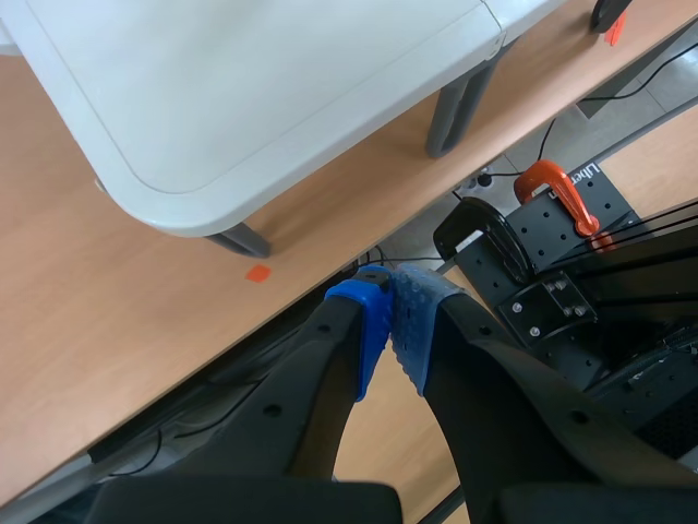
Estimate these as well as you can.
Check whether the camera can see an orange clamp. Return JSON.
Answer: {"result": true}
Estimate the true distance between the point at (249, 444) and the point at (313, 187). I need it in inches. Return JSON.
Answer: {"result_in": 17.8}
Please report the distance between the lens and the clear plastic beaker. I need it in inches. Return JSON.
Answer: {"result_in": null}
